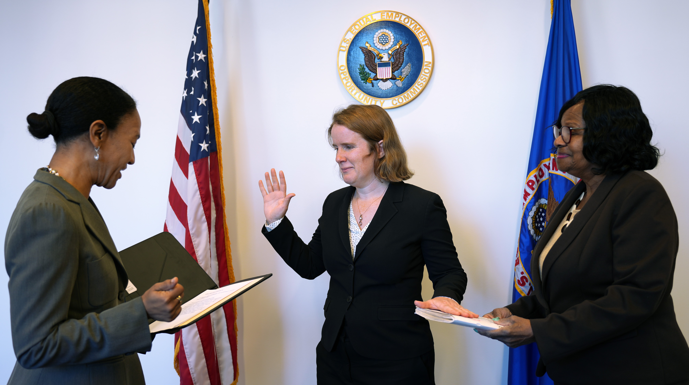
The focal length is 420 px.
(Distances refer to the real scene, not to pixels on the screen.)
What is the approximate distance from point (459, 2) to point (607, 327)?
6.40 feet

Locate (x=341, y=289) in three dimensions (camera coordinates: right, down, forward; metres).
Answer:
(-0.01, 0.43, 1.87)

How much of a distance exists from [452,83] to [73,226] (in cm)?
208

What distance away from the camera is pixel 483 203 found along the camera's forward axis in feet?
8.25

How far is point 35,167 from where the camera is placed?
291cm

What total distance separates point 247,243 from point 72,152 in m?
1.65

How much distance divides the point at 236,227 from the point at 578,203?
200cm

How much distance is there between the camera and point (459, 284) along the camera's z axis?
68.5 inches

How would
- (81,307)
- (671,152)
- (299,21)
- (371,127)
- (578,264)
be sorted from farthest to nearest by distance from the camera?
(299,21), (671,152), (371,127), (578,264), (81,307)

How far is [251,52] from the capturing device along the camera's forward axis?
2734 millimetres

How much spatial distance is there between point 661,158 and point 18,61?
4.02 meters

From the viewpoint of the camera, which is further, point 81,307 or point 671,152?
point 671,152

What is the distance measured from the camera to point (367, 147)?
1.92 m

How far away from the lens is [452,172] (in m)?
2.54

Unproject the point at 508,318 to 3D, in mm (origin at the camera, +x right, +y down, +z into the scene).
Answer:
(564, 433, 1460)

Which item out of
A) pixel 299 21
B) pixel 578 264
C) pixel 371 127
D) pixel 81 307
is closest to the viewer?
pixel 81 307

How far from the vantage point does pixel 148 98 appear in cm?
281

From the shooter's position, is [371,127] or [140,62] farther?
[140,62]

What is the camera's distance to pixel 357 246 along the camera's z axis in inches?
71.7

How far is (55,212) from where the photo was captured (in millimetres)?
1079

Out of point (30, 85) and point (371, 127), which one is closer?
point (371, 127)

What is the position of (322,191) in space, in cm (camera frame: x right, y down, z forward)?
(-14, 0, 269)

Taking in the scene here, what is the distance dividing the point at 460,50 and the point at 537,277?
57.9 inches
